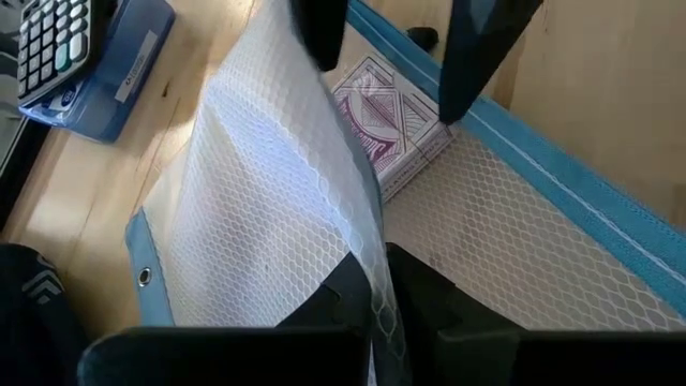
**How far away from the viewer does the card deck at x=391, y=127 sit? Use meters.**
0.183 m

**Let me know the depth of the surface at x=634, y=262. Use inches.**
5.1 in

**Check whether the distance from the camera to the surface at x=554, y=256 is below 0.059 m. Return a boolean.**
false

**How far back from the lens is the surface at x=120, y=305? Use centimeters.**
25.7 cm

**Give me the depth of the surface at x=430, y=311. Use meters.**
0.063 m

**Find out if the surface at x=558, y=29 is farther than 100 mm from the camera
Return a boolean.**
true

